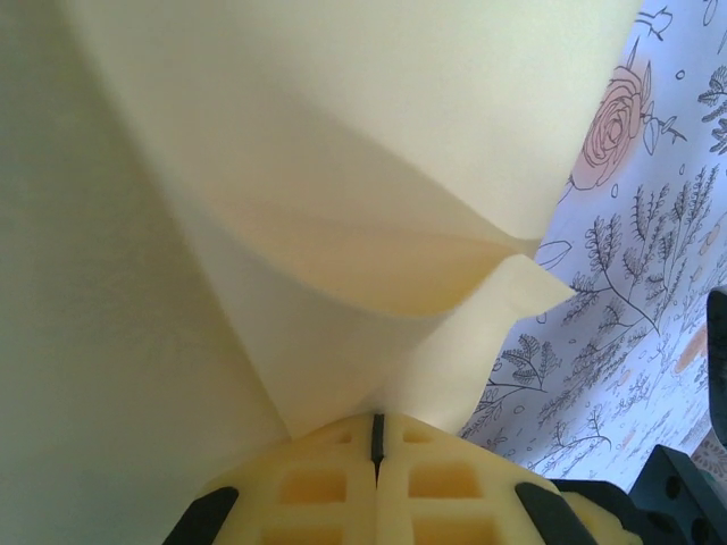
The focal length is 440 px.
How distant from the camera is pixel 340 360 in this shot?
0.079 metres

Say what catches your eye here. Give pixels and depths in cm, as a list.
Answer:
- paper (342, 170): 6.2 cm

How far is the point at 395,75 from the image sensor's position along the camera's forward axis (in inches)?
2.39

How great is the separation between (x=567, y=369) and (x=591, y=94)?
0.308ft

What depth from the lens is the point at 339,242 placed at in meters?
0.067

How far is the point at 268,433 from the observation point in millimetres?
77

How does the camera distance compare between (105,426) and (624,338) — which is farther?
(624,338)

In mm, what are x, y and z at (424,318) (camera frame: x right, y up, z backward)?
(11, -9, -86)

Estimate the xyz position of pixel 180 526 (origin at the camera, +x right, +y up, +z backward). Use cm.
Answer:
(-2.3, -3.2, -5.5)

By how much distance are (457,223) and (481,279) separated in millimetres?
16

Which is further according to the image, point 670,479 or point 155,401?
point 670,479

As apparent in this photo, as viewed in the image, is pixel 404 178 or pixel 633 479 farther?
pixel 633 479

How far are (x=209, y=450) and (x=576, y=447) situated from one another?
186 millimetres

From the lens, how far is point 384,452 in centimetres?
7.3

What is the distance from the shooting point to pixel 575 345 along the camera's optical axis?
0.469ft

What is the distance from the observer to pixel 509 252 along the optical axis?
9.4cm

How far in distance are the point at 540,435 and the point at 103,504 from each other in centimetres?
14.5

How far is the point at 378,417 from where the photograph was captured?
0.288 ft
